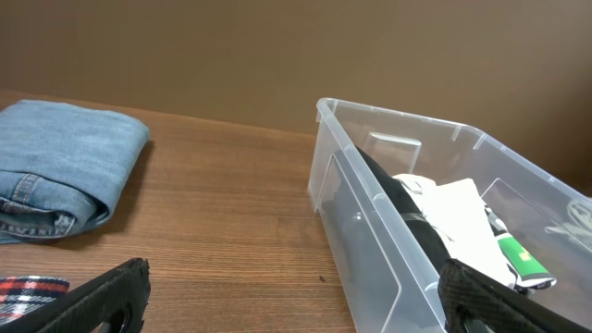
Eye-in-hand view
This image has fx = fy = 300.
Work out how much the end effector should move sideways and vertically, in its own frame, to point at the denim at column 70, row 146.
left: 25.7 cm, then down: 5.5 cm
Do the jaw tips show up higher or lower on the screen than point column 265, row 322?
higher
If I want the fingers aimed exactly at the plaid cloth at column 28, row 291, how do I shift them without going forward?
left: 17.2 cm, then down: 8.4 cm
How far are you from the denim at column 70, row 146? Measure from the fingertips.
35.8 cm
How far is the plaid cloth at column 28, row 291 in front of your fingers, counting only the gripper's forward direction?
6.6 cm
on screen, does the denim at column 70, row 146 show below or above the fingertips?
above
